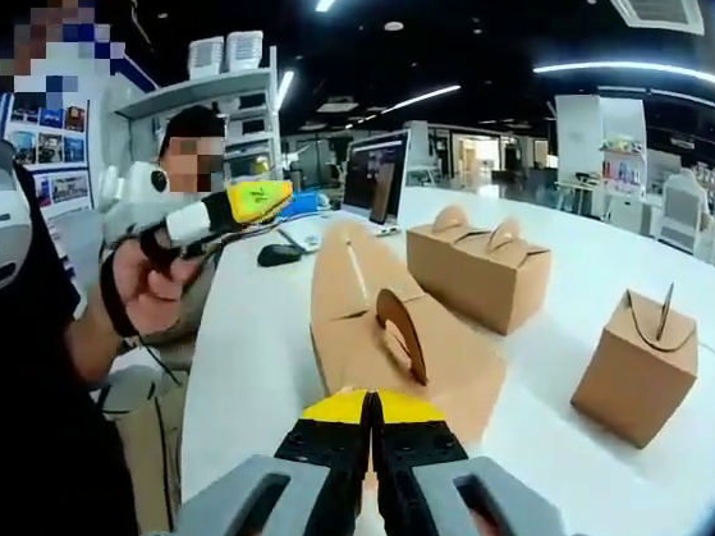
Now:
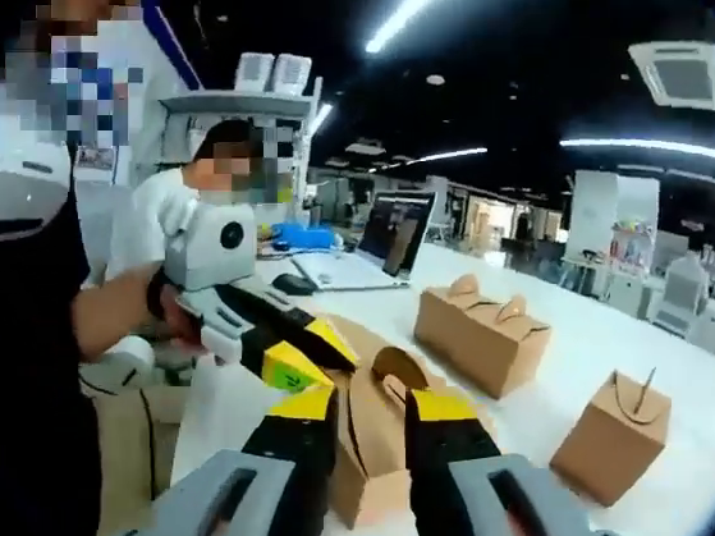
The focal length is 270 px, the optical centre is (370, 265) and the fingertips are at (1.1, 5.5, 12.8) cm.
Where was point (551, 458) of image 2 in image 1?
[573, 393]
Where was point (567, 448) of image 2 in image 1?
[588, 382]
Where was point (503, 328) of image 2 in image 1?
[496, 256]
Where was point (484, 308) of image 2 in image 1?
[473, 239]
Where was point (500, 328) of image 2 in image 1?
[493, 256]
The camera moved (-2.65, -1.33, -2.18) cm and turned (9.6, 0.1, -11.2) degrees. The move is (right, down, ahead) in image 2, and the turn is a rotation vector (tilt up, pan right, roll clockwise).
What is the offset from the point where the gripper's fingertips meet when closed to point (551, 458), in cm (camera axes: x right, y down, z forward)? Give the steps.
Match in image 1: (573, 393)
Lens distortion: too large to triangulate
Depth by eye ≈ 16.4 cm
Right of the camera ≈ 17.4 cm
Down from the camera ≈ 18.6 cm
From the fingertips = (right, down, depth) - fingertips = (17.4, 18.6, 16.4) - (1.1, 5.5, 12.8) = (16.3, 13.1, 3.6) cm
Between the fingers? no
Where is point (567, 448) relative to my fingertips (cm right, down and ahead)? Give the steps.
Match in image 1: (588, 382)
Lens distortion: too large to triangulate
Depth by eye ≈ 15.3 cm
Right of the camera ≈ 18.0 cm
Down from the camera ≈ 16.7 cm
From the fingertips = (right, down, depth) - fingertips = (18.0, 16.7, 15.3) - (1.1, 5.5, 12.8) = (16.9, 11.2, 2.5) cm
Between the fingers? no
